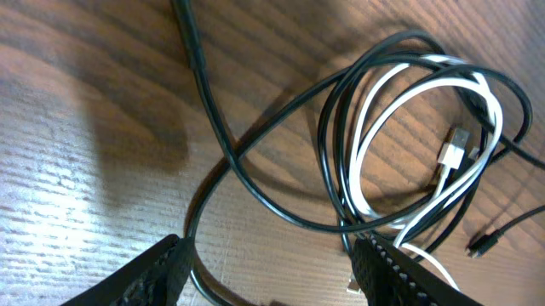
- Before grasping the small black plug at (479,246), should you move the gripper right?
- yes
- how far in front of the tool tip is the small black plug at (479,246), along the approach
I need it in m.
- The small black plug at (479,246) is 0.109 meters ahead.
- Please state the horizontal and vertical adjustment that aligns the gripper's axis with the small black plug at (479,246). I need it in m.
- Aligning the claw with the small black plug at (479,246) in the end effector's frame takes 0.179 meters to the right and 0.107 meters down.
